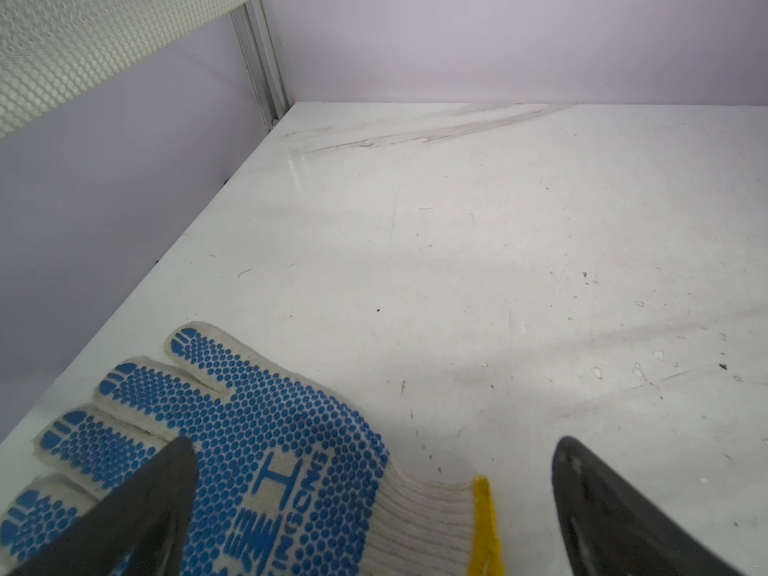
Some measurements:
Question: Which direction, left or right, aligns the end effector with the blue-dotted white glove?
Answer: Left

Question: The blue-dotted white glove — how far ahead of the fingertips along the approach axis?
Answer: 28 millimeters

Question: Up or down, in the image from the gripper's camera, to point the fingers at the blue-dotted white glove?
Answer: Down

